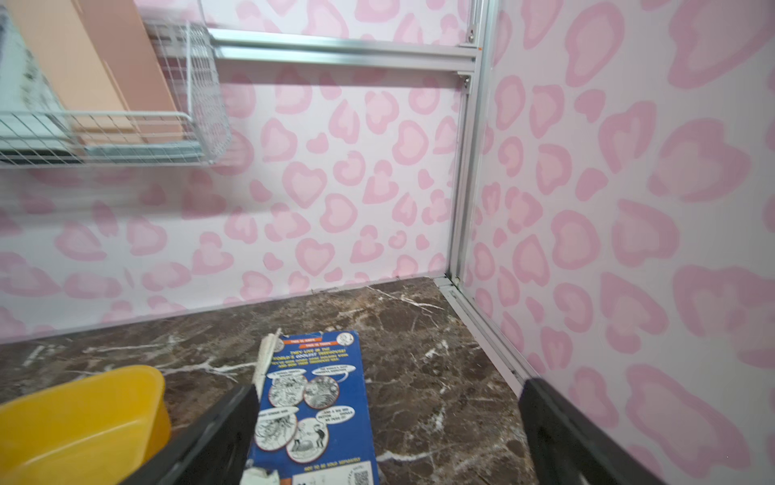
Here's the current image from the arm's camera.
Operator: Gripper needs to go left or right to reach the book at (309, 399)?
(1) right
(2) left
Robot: 2
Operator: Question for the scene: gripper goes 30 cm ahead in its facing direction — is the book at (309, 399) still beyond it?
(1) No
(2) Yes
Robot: 1
